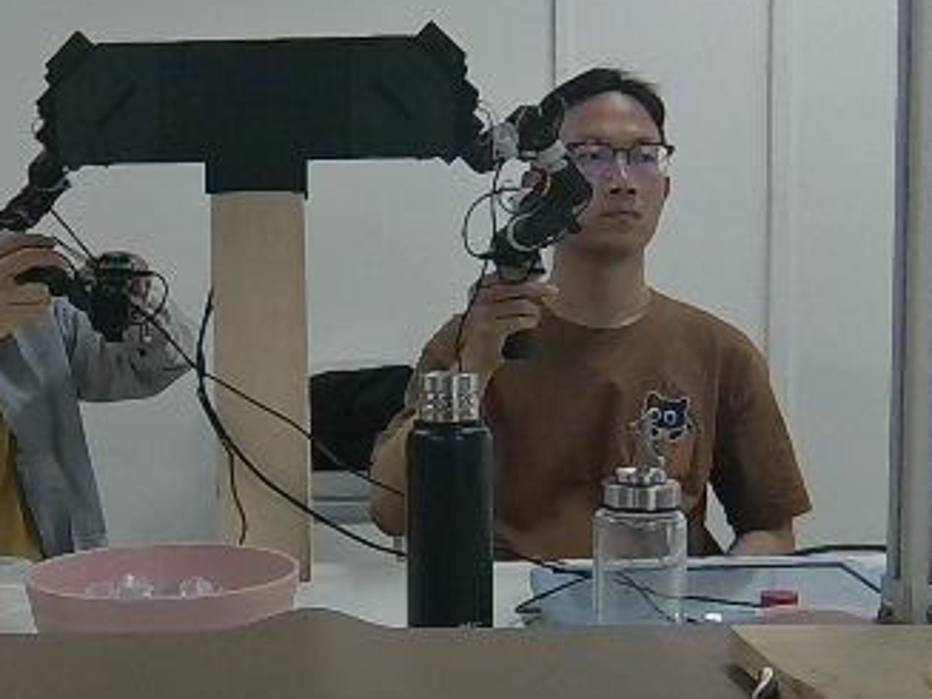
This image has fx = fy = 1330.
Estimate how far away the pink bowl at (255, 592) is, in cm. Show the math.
Actual size ≈ 17.8 cm
Opposite edges: (30, 593), (294, 582)
Size in the image = √((294 - 30)² + (593 - 582)²) = 264 px
Depth = focal length × actual size / size in the image = 1330 × 17.8 / 264 = 89.7 cm
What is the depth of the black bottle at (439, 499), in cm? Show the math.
Actual size ≈ 6.5 cm
Opposite edges: (408, 499), (491, 499)
Size in the image = 491 - 408 = 83 px
Depth = focal length × actual size / size in the image = 1330 × 6.5 / 83 = 104.2 cm
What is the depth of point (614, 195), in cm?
166.0
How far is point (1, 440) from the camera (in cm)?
164.4
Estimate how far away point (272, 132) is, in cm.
130.2
